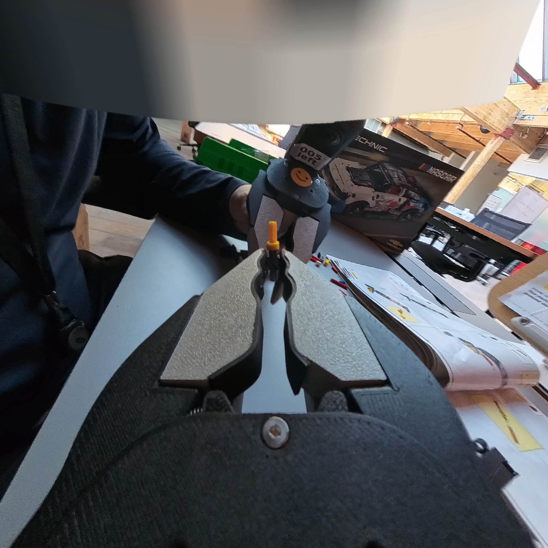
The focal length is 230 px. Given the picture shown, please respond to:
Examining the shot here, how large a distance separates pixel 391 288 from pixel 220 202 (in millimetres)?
362

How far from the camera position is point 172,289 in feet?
0.786

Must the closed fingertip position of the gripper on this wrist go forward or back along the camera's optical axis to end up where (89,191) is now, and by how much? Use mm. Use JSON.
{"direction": "forward", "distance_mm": 190}

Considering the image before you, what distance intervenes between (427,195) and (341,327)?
0.746 metres

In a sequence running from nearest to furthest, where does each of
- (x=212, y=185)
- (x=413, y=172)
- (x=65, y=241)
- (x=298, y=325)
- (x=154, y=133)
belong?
(x=298, y=325)
(x=65, y=241)
(x=212, y=185)
(x=154, y=133)
(x=413, y=172)

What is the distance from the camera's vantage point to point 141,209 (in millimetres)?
368

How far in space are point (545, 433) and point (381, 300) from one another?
0.225 metres

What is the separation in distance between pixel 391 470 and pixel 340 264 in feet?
1.385

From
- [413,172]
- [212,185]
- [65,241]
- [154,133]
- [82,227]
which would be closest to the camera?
[65,241]

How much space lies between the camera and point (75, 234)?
2.817 feet

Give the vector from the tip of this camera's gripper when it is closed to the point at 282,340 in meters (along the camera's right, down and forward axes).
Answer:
(0.009, 0.083, 0.086)

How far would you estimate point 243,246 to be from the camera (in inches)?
14.79

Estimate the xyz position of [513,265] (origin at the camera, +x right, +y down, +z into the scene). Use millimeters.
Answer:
(1568, -59, 1508)

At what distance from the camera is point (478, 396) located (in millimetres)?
276

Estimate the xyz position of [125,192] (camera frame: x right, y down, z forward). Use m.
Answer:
(-0.228, -0.125, 0.354)

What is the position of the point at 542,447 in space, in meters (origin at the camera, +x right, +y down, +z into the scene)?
(0.288, 0.186, 0.246)

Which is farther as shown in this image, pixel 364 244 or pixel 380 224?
pixel 380 224

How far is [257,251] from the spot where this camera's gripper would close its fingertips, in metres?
0.028

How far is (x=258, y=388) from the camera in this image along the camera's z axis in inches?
7.32

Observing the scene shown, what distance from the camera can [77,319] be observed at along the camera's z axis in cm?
22.5

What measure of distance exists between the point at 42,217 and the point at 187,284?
0.421 feet

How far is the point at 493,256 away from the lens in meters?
1.548

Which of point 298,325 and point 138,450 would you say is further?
point 298,325

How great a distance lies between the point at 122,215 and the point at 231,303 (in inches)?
76.28

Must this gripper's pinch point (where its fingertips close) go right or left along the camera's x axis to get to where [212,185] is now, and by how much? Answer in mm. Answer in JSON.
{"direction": "left", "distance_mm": 86}

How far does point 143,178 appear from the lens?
0.343m

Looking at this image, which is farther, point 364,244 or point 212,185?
point 364,244
